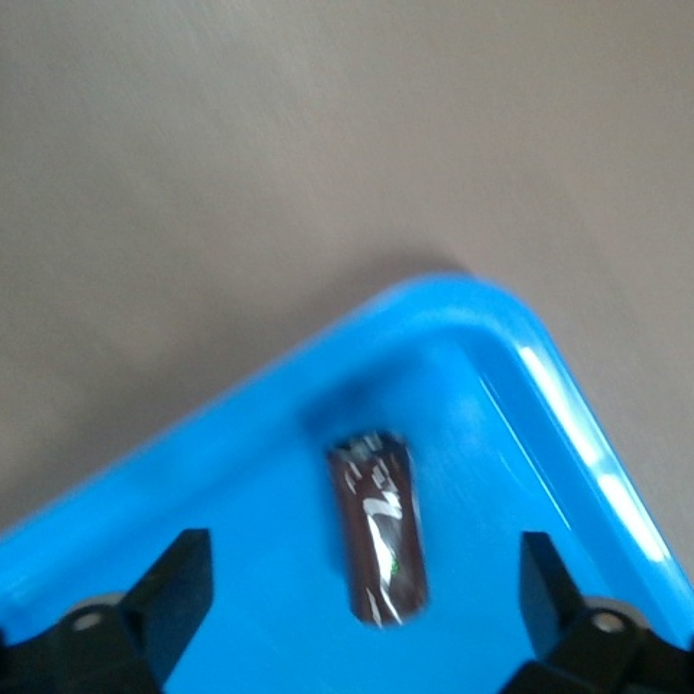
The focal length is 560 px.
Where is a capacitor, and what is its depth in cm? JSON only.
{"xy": [379, 527], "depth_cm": 18.8}
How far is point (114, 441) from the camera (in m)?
0.203
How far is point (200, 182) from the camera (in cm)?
19.2
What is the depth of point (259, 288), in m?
0.199
